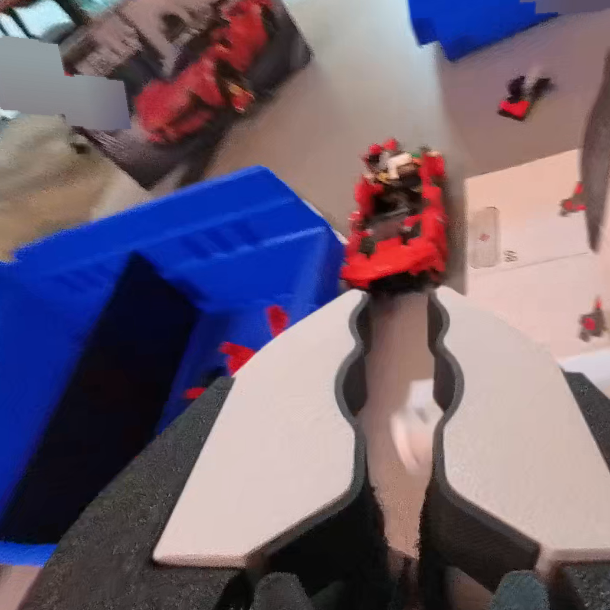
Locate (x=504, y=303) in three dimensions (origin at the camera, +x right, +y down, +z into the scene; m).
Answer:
(0.119, 0.000, 0.263)

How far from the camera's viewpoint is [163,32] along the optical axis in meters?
0.55

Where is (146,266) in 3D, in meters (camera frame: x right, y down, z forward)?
(-0.109, -0.026, 0.382)

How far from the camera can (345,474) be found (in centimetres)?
7.4

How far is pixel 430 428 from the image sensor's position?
0.23 metres

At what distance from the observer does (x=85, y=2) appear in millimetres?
2634

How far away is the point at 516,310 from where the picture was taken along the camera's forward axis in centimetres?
25.6

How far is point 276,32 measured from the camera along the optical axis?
575 mm

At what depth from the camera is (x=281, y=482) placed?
0.07 m

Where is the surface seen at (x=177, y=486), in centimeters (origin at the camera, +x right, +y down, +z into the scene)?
(-1.9, 2.8, 7.8)

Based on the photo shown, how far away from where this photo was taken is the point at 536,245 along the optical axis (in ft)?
0.90

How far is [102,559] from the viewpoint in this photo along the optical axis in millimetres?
69
